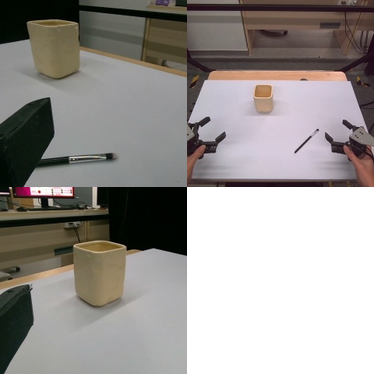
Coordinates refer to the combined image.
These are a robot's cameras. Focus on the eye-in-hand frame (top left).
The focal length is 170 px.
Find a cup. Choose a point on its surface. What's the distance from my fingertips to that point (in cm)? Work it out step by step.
Where the fingertips would meet: at (129, 103), depth ≈ 11.2 cm
Cup: at (55, 48), depth ≈ 32.4 cm
Ahead = object depth − fingertip depth = 32.4 − 11.2 = 21.2 cm
Right of the fingertips ≈ -12.5 cm
Down from the fingertips ≈ -9.4 cm
Distance = √(ahead² + right² + down²) = √(21.2² + (-12.5)² + (-9.4)²) = 26.3 cm
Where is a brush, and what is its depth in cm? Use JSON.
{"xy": [79, 159], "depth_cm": 18.5}
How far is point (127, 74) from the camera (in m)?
0.407
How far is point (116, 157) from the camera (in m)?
0.192
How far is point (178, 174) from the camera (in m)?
0.177
